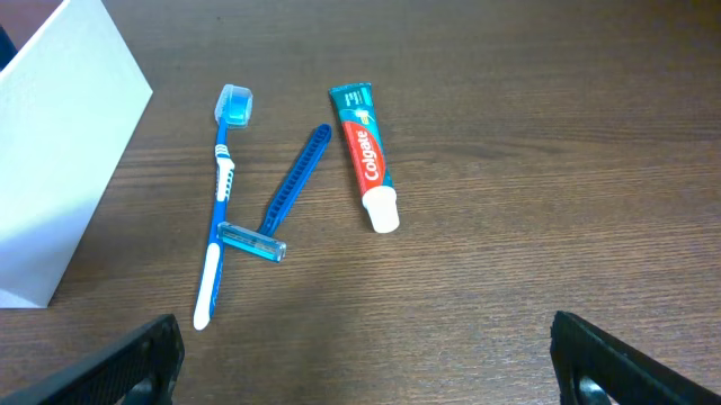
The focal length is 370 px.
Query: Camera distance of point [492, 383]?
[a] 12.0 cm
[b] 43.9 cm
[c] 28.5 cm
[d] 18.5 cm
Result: d
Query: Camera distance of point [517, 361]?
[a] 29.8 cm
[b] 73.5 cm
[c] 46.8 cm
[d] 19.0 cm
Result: d
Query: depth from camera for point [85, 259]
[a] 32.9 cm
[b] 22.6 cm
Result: b
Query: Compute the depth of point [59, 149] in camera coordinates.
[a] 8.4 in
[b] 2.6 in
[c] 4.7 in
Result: a
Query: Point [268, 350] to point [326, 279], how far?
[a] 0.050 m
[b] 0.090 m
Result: a
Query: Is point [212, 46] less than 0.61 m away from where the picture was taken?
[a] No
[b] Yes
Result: b
